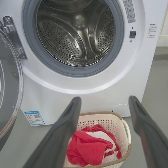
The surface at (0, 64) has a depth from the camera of 31cm.
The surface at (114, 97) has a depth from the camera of 52cm.
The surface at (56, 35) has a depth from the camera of 64cm.
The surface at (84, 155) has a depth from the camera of 40cm.
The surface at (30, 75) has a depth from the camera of 46cm.
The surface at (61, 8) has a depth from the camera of 57cm.
